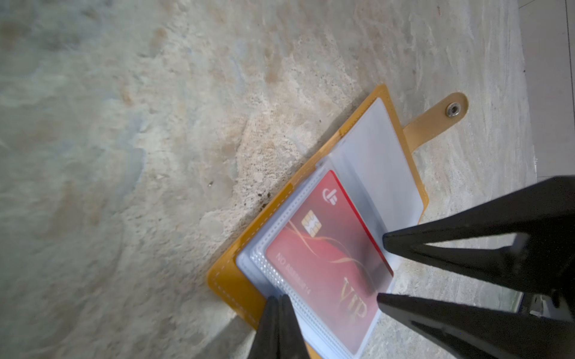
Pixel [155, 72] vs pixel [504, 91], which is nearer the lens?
It's pixel [155, 72].
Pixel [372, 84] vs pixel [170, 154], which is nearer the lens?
It's pixel [170, 154].
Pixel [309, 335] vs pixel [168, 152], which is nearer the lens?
It's pixel [168, 152].
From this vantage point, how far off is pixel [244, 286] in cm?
I'd say 9.0 cm.
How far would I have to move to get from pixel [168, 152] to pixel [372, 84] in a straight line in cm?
Around 14.2 cm.
